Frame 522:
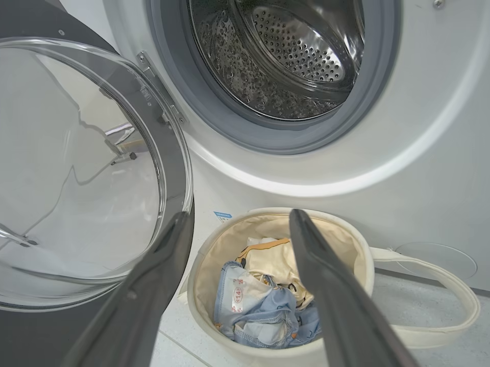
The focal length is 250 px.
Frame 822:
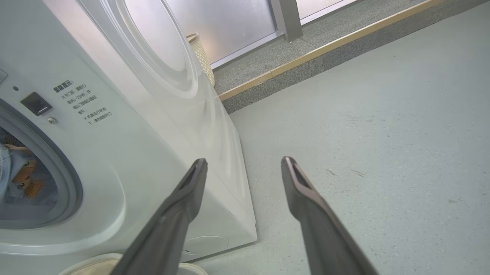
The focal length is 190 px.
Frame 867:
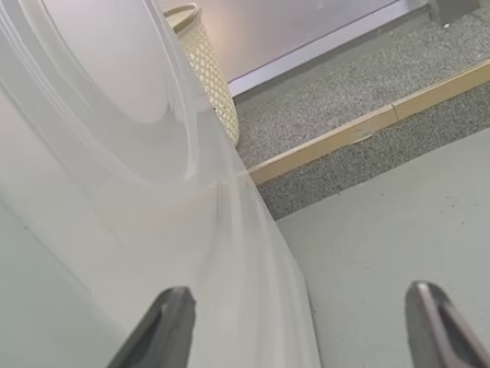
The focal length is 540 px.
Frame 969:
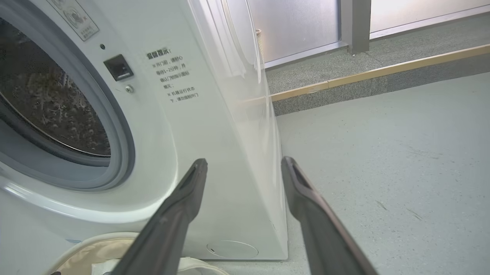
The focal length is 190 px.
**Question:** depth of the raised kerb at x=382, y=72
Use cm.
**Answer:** 76.6 cm from the camera.

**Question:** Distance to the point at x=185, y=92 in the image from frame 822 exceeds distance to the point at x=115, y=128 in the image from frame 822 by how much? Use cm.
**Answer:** 15.7 cm more distance.

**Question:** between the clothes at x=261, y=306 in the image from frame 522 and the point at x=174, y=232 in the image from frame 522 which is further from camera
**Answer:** the clothes at x=261, y=306 in the image from frame 522

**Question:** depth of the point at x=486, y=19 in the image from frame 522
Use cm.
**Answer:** The point at x=486, y=19 in the image from frame 522 sits about 18.3 cm away.

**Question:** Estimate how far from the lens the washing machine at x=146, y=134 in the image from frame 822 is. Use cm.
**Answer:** Maybe 21.8 cm.

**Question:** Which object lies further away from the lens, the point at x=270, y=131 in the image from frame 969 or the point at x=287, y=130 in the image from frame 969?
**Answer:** The point at x=287, y=130 in the image from frame 969 is deeper.

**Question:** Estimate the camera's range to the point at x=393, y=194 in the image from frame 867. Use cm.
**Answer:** It's 89.4 cm away.

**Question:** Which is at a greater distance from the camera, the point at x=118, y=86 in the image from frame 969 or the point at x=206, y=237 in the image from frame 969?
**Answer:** The point at x=206, y=237 in the image from frame 969 is farther.

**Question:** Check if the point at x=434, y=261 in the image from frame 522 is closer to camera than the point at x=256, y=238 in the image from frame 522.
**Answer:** yes

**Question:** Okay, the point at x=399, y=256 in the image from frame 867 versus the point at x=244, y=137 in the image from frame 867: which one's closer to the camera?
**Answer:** The closer one is the point at x=399, y=256 in the image from frame 867.

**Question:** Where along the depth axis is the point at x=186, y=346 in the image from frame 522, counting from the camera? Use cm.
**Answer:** 58.6 cm.

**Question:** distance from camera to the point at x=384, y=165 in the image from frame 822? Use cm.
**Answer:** Close to 49.1 cm.

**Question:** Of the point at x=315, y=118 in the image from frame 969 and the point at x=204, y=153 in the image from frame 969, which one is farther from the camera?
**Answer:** It would be the point at x=315, y=118 in the image from frame 969.

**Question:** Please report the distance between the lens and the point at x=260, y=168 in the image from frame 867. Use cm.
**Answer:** Estimated at 92.0 cm.

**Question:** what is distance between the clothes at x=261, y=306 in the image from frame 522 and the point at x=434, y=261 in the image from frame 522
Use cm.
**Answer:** Roughly 28.6 cm.

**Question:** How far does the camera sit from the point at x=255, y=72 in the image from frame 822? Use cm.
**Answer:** 89.5 cm or so.

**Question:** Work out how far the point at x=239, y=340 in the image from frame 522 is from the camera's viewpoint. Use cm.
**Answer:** Its depth is about 34.7 cm.

